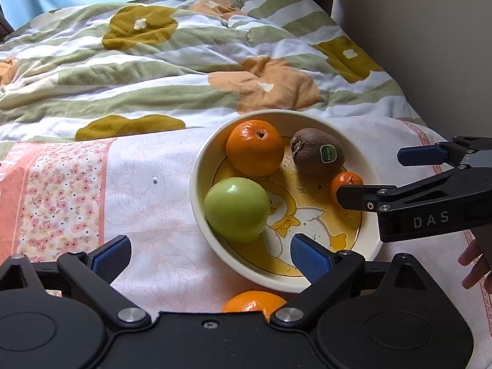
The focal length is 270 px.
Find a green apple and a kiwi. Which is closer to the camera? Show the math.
Green apple: at (237, 206), depth ≈ 20.5 cm
Kiwi: at (317, 152), depth ≈ 24.5 cm
Depths: 20.5 < 24.5
Closer to the camera: green apple
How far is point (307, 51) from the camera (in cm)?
68.6
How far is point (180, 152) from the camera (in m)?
0.299
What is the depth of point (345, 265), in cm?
8.6
